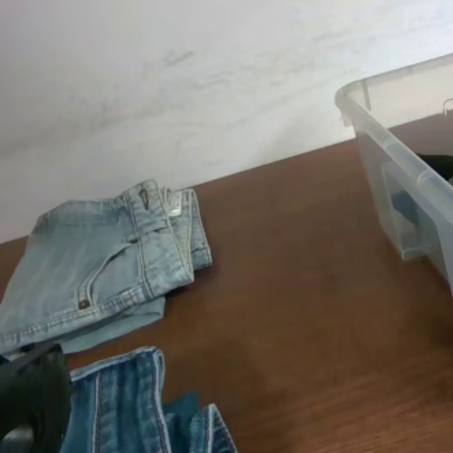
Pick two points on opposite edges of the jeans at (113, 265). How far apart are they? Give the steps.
Real size ≈ 19.6 cm
Edge pixels: (4, 294), (206, 241)
Size in pixels = √((206 − 4)² + (294 − 241)²) = 209 px
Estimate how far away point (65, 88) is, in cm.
55.7
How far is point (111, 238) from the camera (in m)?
0.492
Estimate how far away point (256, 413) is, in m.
0.289
